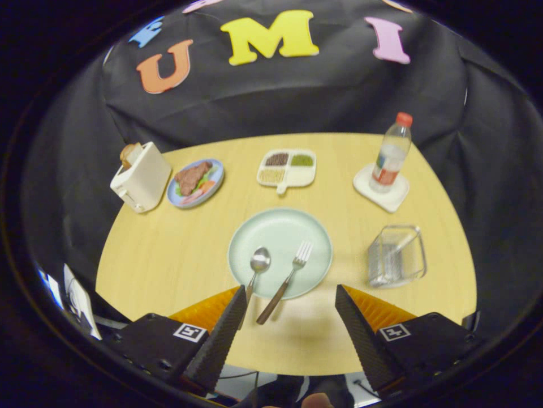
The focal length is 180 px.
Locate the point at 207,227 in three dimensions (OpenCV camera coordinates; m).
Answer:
(-0.155, 0.063, 0.419)

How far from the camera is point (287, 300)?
276mm

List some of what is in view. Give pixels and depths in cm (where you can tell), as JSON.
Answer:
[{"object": "wire cutlery holder", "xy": [396, 256]}, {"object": "pale green plate", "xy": [281, 226], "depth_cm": 37.6}]

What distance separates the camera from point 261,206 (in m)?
0.43

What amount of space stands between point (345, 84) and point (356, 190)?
1.551 feet

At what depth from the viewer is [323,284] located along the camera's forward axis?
0.28m

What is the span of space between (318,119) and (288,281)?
25.88 inches

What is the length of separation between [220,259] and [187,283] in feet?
0.34

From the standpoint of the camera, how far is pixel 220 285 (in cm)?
31.6

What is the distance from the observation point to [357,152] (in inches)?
20.32

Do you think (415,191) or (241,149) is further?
(241,149)

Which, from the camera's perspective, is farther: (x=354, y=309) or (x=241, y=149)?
(x=241, y=149)

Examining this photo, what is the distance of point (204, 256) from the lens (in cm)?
36.6

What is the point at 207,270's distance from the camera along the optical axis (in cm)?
34.2

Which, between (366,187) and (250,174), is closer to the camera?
(366,187)

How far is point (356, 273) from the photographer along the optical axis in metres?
0.28

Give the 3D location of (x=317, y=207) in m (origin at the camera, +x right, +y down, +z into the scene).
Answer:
(0.104, 0.008, 0.404)

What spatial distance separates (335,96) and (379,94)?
18.8cm
